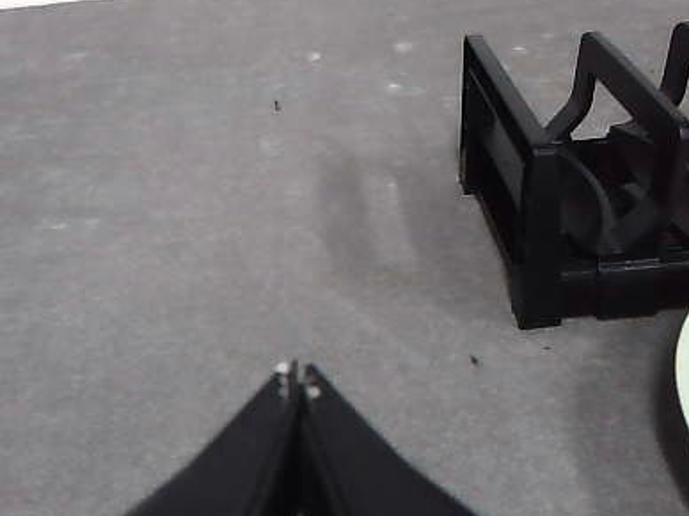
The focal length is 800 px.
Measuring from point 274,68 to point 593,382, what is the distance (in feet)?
1.137

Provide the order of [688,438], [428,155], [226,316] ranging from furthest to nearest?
1. [428,155]
2. [226,316]
3. [688,438]

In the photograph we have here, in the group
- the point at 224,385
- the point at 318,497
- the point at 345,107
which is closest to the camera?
the point at 318,497

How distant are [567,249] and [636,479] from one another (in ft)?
0.333

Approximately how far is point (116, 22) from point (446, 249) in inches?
16.97

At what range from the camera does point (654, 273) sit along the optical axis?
317mm

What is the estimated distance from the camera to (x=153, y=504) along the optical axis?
8.8 cm

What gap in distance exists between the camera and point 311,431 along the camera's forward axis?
0.349 feet

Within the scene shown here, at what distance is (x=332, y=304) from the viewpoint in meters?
0.340

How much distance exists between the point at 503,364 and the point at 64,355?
0.566ft

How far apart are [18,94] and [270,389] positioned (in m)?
0.500

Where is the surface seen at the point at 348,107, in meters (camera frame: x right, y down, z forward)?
(0.003, -0.094, 0.500)

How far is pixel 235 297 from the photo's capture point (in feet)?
1.139

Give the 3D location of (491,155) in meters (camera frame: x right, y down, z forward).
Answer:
(0.065, -0.046, 0.360)

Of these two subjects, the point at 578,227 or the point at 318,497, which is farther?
the point at 578,227

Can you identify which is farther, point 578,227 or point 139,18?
point 139,18

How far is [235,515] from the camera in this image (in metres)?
0.085

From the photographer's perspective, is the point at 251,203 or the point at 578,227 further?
the point at 251,203

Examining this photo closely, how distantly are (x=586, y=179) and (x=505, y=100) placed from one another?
64mm

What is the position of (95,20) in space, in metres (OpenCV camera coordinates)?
(-0.214, -0.205, 0.678)

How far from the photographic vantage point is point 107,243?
387 mm

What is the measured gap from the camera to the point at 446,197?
40.5cm

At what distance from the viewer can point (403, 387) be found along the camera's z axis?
298 mm
